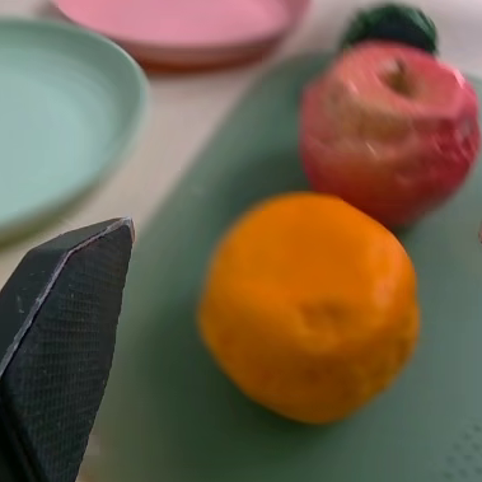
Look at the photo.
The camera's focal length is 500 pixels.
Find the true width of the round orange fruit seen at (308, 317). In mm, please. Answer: That'd be about 66 mm.
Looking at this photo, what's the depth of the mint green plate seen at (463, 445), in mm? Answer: Estimated at 164 mm.
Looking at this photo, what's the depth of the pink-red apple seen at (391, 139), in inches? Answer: About 7.4 in.
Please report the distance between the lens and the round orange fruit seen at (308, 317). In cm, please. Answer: Its depth is about 13.6 cm.
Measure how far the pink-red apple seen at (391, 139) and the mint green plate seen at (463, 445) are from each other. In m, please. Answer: 0.109 m or so.
